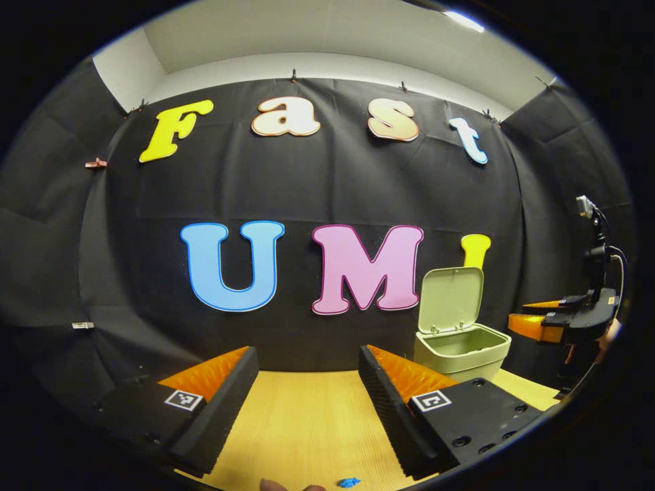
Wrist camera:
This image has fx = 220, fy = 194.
Operator: What's the range from the camera to the spot at pixel (x=293, y=167)? A rough figure will do.
Robot: Around 644 mm.
Operator: How far is the spot at pixel (x=484, y=287) from me, looking through this camera? A rough figure will do.
Robot: Roughly 732 mm from the viewpoint.
Operator: How far is the spot at pixel (x=307, y=333) to the spot at pixel (x=484, y=287)? A rough figure will do.
Robot: Just about 750 mm.
